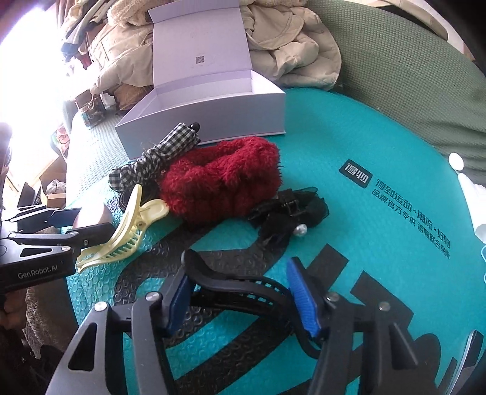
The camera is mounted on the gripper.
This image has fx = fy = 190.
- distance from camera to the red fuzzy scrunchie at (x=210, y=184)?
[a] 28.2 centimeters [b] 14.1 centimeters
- b
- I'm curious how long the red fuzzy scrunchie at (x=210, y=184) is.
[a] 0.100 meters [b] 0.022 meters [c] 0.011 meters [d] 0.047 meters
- a
